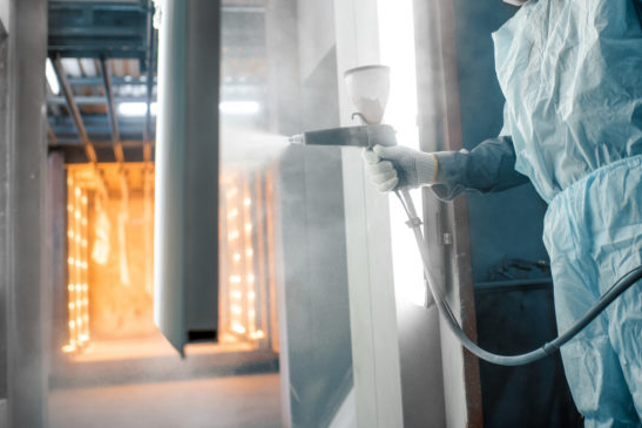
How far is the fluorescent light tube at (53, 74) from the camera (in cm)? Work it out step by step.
Edges: (47, 57), (56, 95)
Physical span: about 34.5 cm
Span in pixels = sqrt((56 - 47)^2 + (95 - 57)^2) = 39 px
Focal length: about 710 px
Depth = focal length * physical span / span in pixels = 710 * 34.5 / 39 = 628.1 cm
